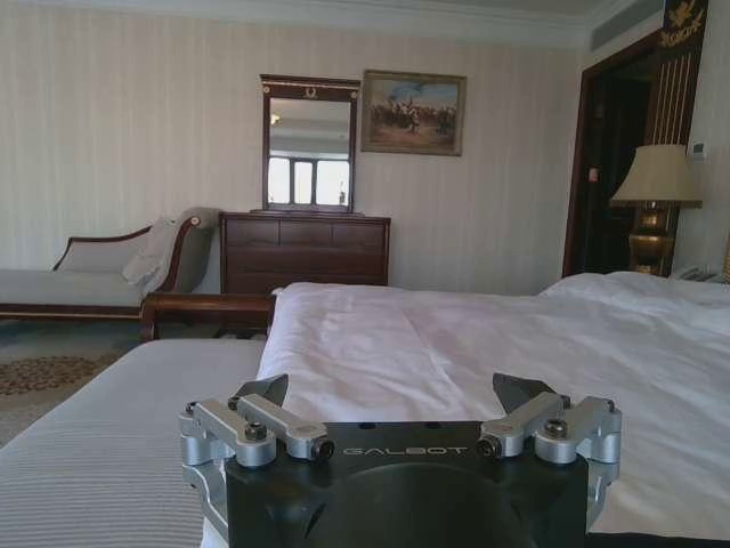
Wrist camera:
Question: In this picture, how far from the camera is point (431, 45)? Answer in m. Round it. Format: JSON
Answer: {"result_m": 3.4}

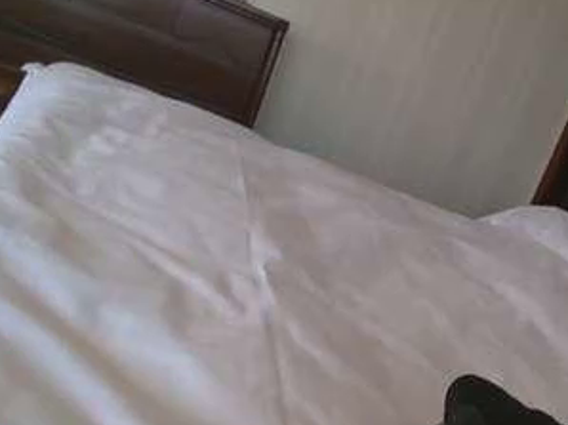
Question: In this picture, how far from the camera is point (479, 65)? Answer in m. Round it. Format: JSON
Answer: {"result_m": 3.6}

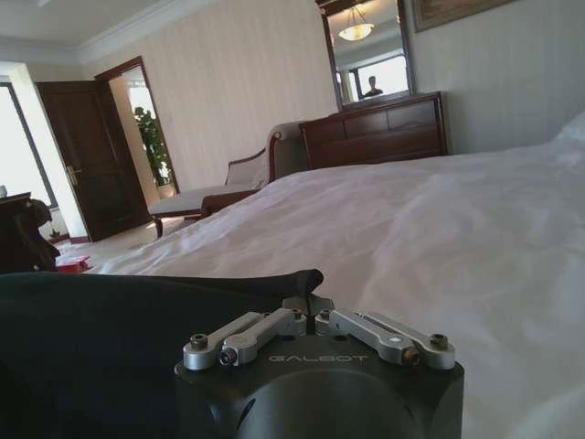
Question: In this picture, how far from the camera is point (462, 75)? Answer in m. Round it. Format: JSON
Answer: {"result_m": 2.8}

